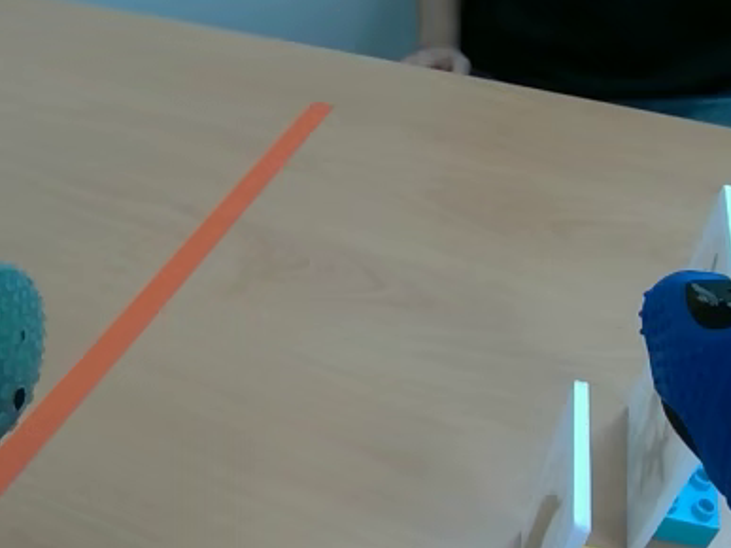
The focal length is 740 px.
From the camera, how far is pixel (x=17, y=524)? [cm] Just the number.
35.6
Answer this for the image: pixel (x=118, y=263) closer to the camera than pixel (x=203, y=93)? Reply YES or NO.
YES
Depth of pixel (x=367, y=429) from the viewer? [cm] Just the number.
39.3
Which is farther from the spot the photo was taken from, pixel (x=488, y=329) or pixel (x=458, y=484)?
pixel (x=488, y=329)
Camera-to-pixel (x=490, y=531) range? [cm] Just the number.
34.8
